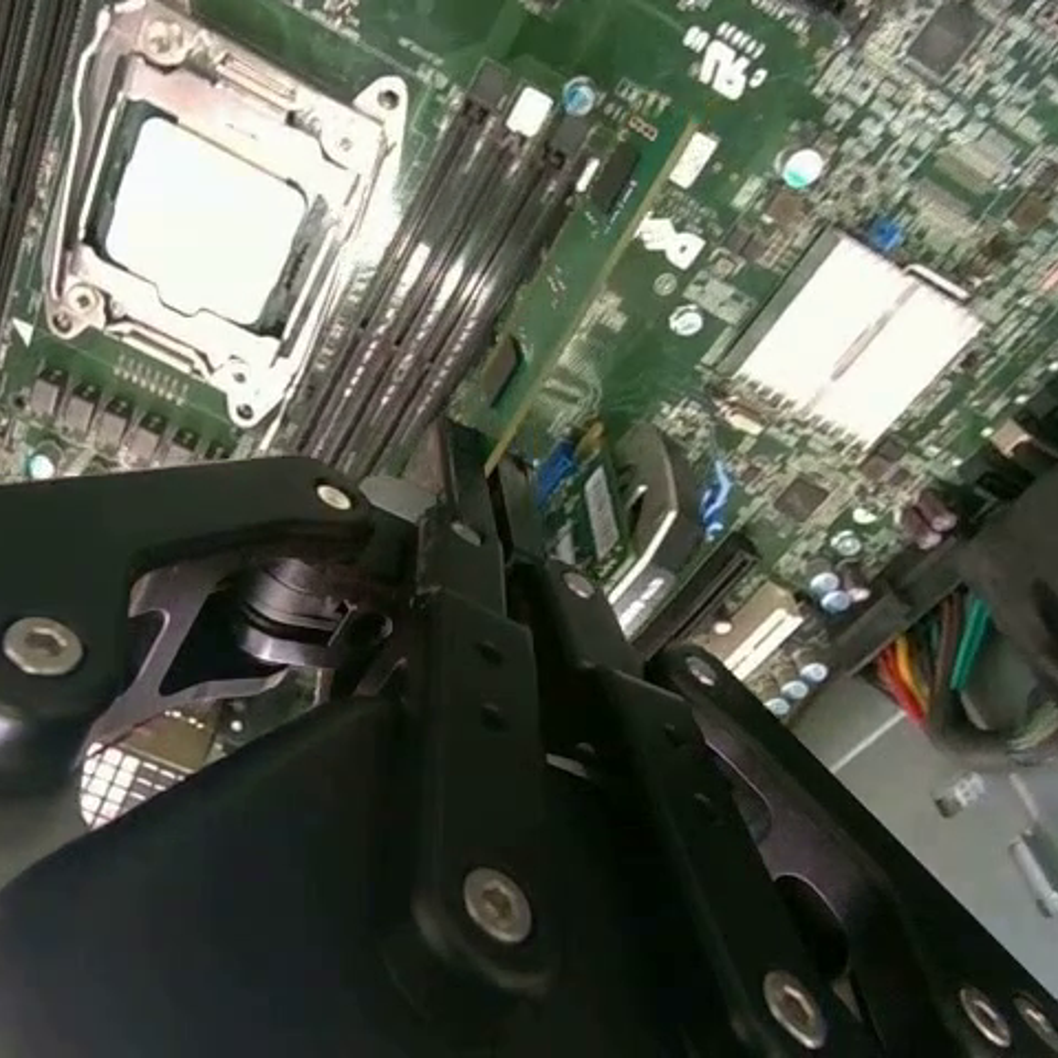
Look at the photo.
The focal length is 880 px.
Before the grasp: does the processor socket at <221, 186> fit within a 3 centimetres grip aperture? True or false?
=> false
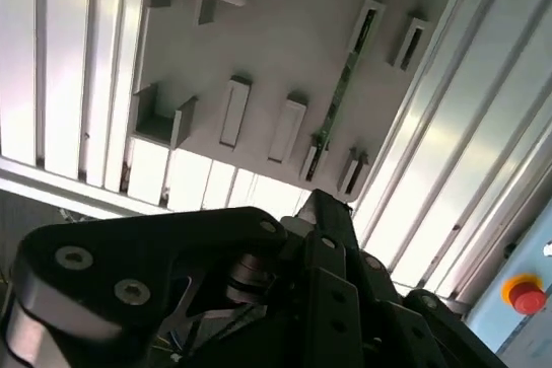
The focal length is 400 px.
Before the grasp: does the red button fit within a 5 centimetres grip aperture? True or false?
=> true
